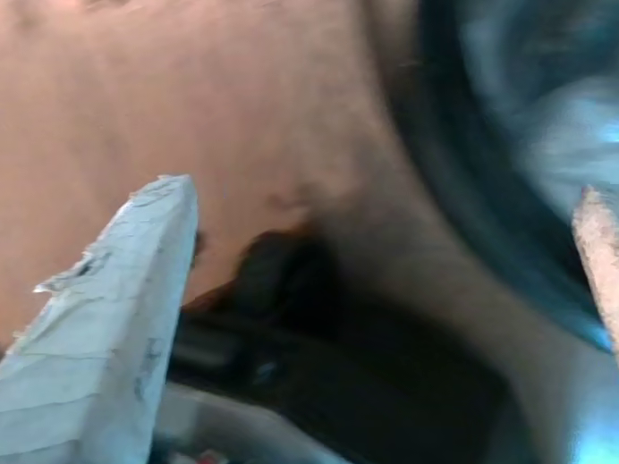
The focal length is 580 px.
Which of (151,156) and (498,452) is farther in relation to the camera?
(151,156)

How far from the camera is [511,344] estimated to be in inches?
24.50

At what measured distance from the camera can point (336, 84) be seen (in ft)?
1.79

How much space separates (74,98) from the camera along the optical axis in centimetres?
74.1

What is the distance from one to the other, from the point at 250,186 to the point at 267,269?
13.2cm

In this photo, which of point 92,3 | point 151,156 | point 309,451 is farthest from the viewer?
point 151,156

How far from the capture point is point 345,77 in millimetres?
535

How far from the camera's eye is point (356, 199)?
61.5 centimetres

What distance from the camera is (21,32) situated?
2.350 feet

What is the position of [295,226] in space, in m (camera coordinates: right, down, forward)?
(-0.015, -0.006, 0.682)

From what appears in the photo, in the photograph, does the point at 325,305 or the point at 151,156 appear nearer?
the point at 325,305

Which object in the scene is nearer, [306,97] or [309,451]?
[309,451]

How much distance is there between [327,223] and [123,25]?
0.31 meters

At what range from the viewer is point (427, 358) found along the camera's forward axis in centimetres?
65.4

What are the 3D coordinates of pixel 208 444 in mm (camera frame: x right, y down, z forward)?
(-88, 187, 509)

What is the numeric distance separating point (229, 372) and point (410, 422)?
0.15 metres

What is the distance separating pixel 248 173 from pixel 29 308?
762 millimetres

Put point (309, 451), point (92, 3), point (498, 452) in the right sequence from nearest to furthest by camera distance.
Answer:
point (309, 451) → point (498, 452) → point (92, 3)

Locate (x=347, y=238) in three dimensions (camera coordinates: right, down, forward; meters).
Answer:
(0.044, 0.007, 0.654)

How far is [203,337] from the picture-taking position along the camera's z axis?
51.8 cm

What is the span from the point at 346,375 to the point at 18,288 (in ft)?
3.02

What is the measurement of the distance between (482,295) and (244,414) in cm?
29.1

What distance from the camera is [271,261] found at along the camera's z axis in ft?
1.97
